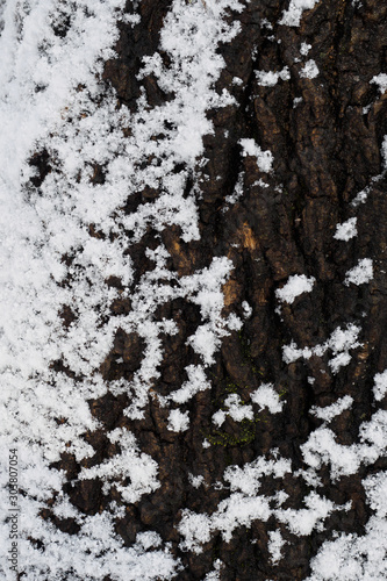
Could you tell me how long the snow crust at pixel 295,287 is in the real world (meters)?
0.027 metres.
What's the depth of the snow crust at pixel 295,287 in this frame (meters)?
0.405 metres or so.
